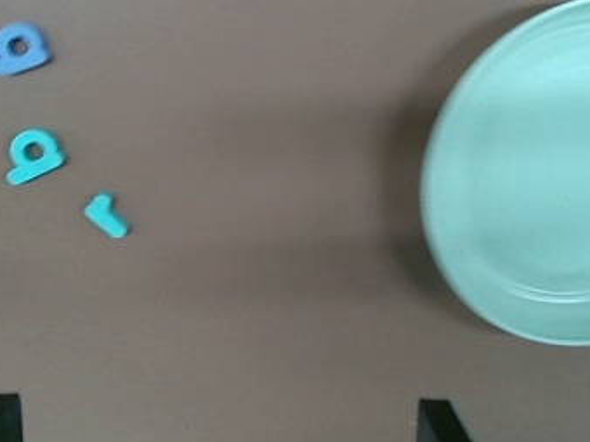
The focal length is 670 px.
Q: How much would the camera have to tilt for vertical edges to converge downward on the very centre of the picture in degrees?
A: 19
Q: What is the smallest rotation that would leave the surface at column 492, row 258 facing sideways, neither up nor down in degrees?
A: 77
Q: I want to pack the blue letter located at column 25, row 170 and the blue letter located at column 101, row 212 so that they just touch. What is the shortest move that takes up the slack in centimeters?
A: 2.5
